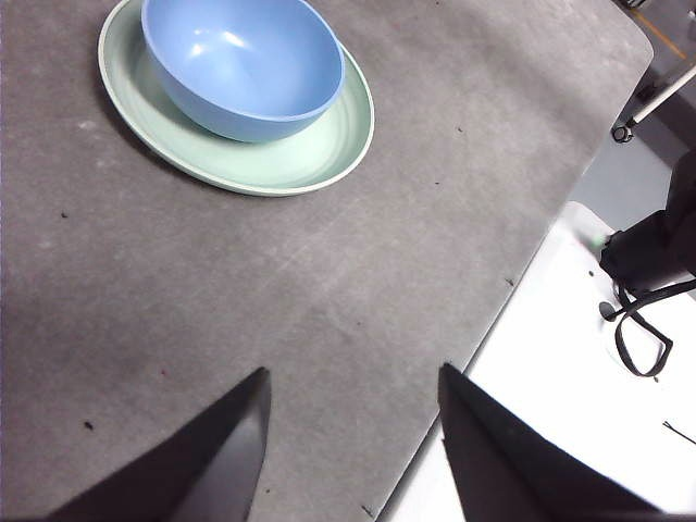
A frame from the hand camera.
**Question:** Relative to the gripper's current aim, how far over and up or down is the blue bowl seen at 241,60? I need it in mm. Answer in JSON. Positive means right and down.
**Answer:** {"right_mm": -93, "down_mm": -83}

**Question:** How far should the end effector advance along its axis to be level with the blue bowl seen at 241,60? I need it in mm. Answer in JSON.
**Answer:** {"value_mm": 328}

